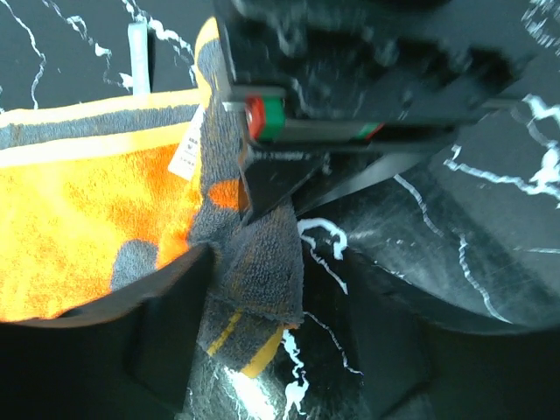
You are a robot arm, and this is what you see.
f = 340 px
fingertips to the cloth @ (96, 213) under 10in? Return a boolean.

True

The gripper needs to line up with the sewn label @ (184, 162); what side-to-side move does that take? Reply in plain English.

The left/right displacement of the sewn label @ (184, 162) relative to the tool tip is 2.1in to the left.

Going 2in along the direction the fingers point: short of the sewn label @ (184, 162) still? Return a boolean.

True

